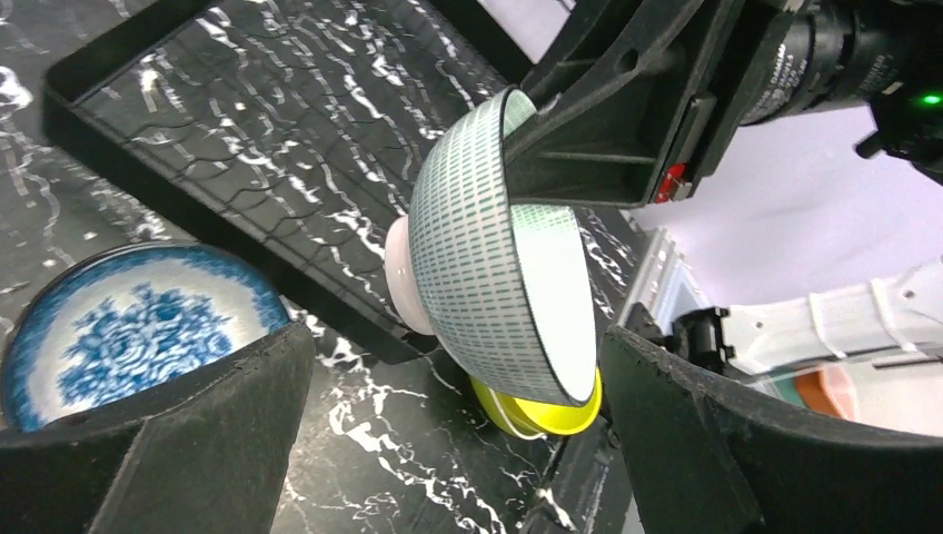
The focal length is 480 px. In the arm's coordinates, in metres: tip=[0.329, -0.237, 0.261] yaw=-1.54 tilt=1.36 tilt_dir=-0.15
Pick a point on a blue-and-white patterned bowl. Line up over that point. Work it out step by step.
Blue-and-white patterned bowl: at (151, 310)
Spot straight below the gripper: (455, 328)
Offset right in the picture ≈ -0.065 m
Offset up in the picture ≈ 0.040 m
Picture right, in the arm's axes = (cos(yaw), sin(yaw)) = (cos(-1.54), sin(-1.54)) = (0.031, -1.000)
Picture up, in the arm's axes = (-sin(yaw), cos(yaw)) = (1.000, 0.031)
Move = offset right * picture right + offset up * picture up = -0.065 * (0.031, -1.000) + 0.040 * (1.000, 0.031) = (0.038, 0.066) m
Goal = tip + move = (0.329, -0.237) + (0.038, 0.066) = (0.367, -0.171) m
Distance to move = sqrt(0.038^2 + 0.066^2) = 0.076 m
Lined up already (within 0.02 m)? 0.076 >= 0.02, so no
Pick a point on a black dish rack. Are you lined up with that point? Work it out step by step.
Black dish rack: at (260, 110)
Spot straight below the gripper: (455, 328)
Offset right in the picture ≈ -0.022 m
Offset up in the picture ≈ 0.244 m
Picture right, in the arm's axes = (cos(yaw), sin(yaw)) = (cos(-1.54), sin(-1.54)) = (0.031, -1.000)
Picture up, in the arm's axes = (-sin(yaw), cos(yaw)) = (1.000, 0.031)
Move = offset right * picture right + offset up * picture up = -0.022 * (0.031, -1.000) + 0.244 * (1.000, 0.031) = (0.243, 0.030) m
Goal = tip + move = (0.329, -0.237) + (0.243, 0.030) = (0.572, -0.207) m
Distance to move = sqrt(0.243^2 + 0.030^2) = 0.245 m
Lined up (within 0.02 m)? 0.245 >= 0.02, so no
